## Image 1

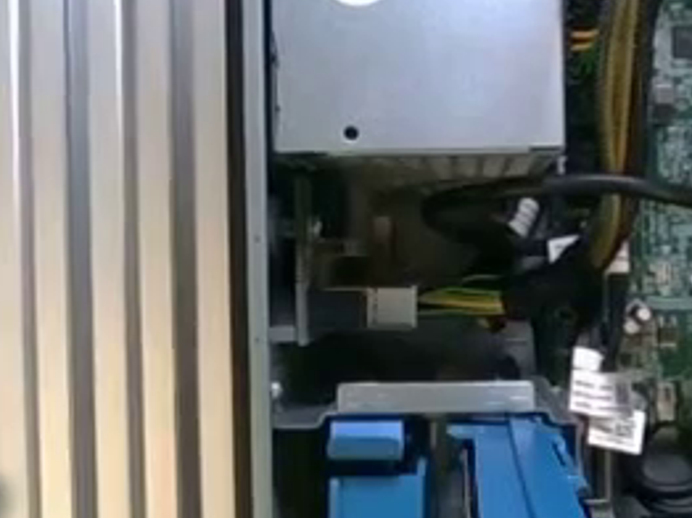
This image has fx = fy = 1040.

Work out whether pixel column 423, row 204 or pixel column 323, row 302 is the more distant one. pixel column 423, row 204
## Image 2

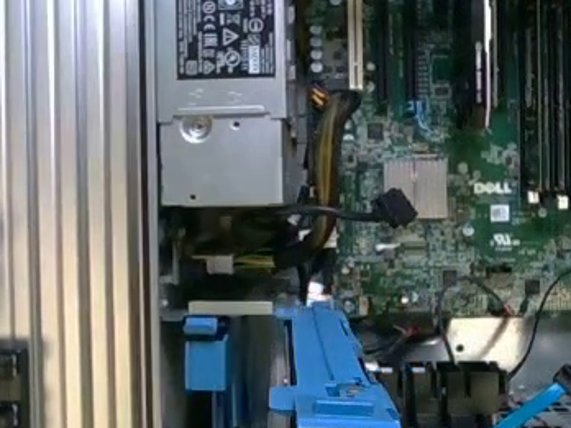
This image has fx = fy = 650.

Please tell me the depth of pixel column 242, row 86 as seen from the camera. ~12.9 inches
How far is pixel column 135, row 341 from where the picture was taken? ~20.0 inches
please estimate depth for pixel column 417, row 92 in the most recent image ~18.2 inches
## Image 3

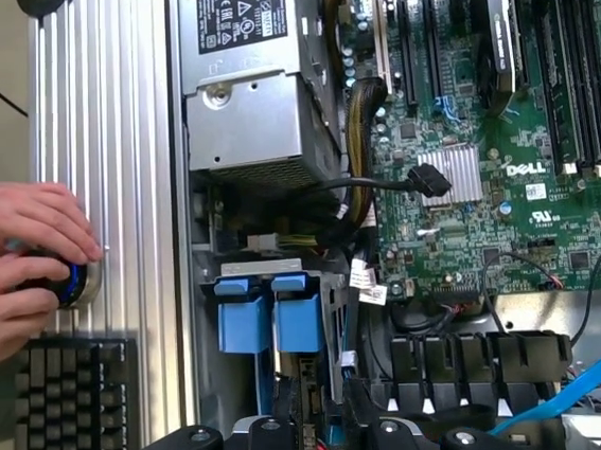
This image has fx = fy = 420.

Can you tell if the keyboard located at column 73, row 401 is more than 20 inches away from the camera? no
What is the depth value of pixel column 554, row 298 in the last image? ~12.8 inches
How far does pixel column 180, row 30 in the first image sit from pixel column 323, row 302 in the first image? ~7.4 inches
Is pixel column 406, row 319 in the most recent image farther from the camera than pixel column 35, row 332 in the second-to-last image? no
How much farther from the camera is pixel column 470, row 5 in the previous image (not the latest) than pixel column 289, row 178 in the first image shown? 5.9 inches
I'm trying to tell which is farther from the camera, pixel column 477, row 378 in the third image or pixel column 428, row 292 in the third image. pixel column 428, row 292 in the third image
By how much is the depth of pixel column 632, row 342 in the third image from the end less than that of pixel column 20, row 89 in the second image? 5.7 inches
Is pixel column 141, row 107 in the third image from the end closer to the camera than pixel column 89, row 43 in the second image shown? yes
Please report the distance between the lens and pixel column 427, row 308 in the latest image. ~13.0 inches
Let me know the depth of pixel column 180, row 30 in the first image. ~15.9 inches
